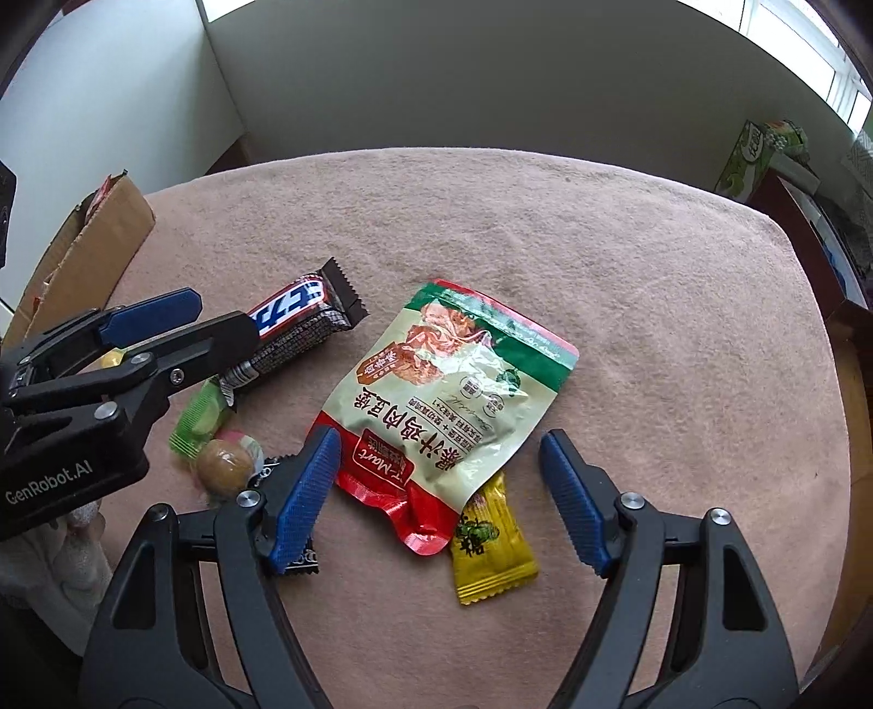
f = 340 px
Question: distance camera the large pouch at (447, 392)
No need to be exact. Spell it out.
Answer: Eleven centimetres

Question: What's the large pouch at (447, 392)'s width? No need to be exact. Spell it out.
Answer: Six centimetres

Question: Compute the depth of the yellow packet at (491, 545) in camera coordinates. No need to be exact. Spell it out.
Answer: Nine centimetres

